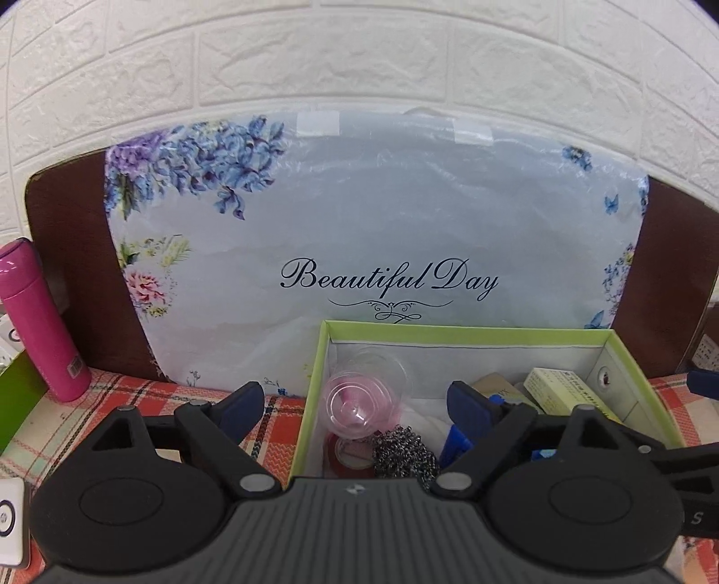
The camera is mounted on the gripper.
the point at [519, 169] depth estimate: 208 mm.
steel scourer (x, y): [402, 453]
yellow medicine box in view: True.
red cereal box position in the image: Not in the image.
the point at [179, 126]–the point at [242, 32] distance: 89 mm.
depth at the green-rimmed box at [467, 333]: 263 mm.
